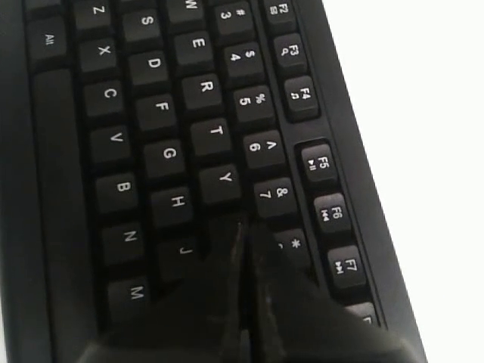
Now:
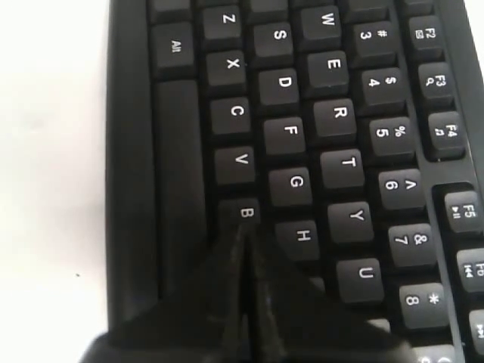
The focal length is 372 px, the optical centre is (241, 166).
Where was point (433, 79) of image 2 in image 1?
[287, 49]
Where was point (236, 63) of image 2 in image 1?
[107, 49]
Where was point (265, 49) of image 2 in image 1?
[134, 34]
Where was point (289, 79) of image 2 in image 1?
[158, 60]
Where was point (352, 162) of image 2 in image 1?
[219, 130]
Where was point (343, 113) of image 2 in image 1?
[209, 87]
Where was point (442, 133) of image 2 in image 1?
[297, 96]
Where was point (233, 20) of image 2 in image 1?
[103, 10]
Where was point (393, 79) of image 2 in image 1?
[252, 53]
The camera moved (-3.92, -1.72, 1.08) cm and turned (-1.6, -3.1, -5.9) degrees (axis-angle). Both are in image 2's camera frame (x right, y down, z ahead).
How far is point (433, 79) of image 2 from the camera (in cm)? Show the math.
Same point in image 1: (287, 49)
Lens distortion: small
With the camera's turn undone = (287, 49) rotated by (1.6, 3.1, 5.9) degrees = (321, 43)
Disparity in x = 321 - 433 = -112 px
Pixels from centre = 321 - 241 = 80 px
Depth = (focal length * move right - pixels from centre * move ahead) / disparity = (372 * (-3.92) - 80 * 1.08) / (-112) = (-1458.24 - 86.4) / (-112) = -1544.64 / (-112) = 13.8 cm
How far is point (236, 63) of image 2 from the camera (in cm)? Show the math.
Same point in image 1: (107, 49)
Lens distortion: small
With the camera's turn undone = (107, 49) rotated by (1.6, 3.1, 5.9) degrees = (141, 28)
Disparity in x = 141 - 236 = -95 px
Pixels from centre = 141 - 241 = -100 px
Depth = (focal length * move right - pixels from centre * move ahead) / disparity = (372 * (-3.92) - (-100) * 1.08) / (-95) = (-1458.24 - (-108)) / (-95) = -1350.24 / (-95) = 14.2 cm
